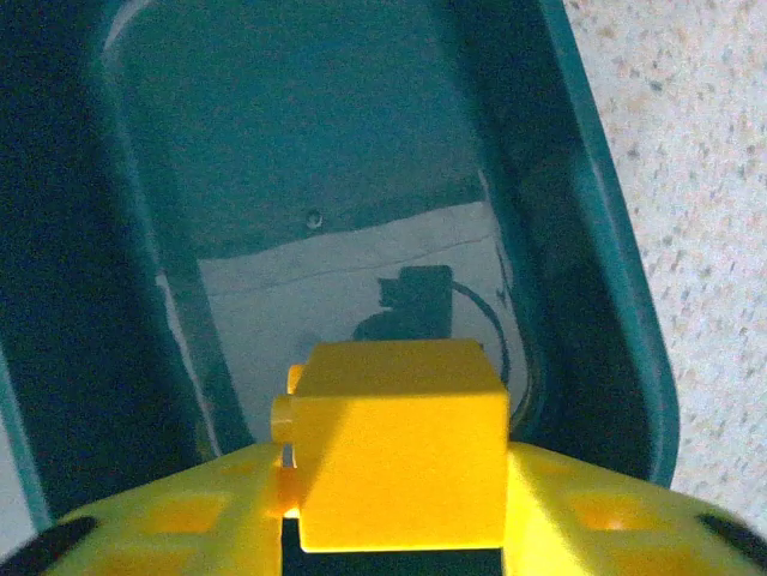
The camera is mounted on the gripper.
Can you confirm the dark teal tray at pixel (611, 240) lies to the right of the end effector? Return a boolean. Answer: True
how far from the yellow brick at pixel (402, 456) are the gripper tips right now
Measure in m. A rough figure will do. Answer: 0.01
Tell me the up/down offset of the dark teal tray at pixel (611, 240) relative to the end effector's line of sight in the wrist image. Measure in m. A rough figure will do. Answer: up 0.03
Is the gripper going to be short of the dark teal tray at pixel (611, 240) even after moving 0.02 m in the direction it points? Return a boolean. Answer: True
